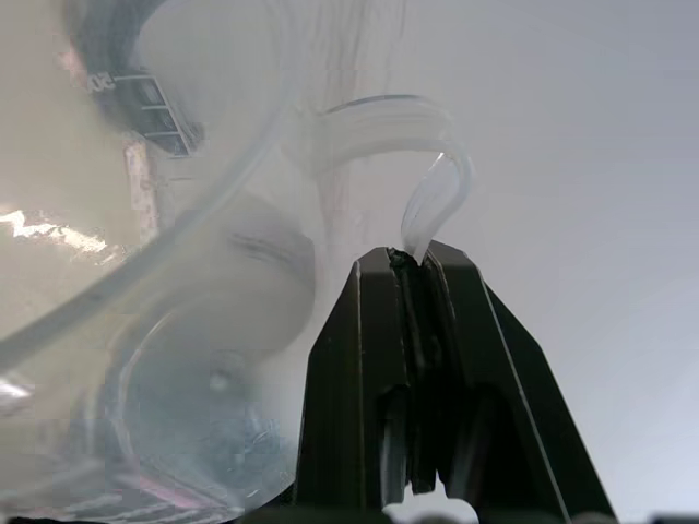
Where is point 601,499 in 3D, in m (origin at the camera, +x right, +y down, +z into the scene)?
(0.035, 0.033, 0.058)

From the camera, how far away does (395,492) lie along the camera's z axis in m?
0.06

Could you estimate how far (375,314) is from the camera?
0.07 metres

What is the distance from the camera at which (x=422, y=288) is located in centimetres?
7.5

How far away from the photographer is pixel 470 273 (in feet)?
0.24

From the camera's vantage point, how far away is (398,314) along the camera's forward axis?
0.07 metres

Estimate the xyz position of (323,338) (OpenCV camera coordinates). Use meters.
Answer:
(-0.004, 0.012, 0.065)

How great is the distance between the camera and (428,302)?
2.82 inches

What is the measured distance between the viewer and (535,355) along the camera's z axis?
0.207 ft

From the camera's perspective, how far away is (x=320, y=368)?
62 mm

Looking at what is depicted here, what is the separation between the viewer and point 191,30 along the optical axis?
0.539 ft

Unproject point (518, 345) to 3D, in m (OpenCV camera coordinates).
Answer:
(0.025, 0.013, 0.063)
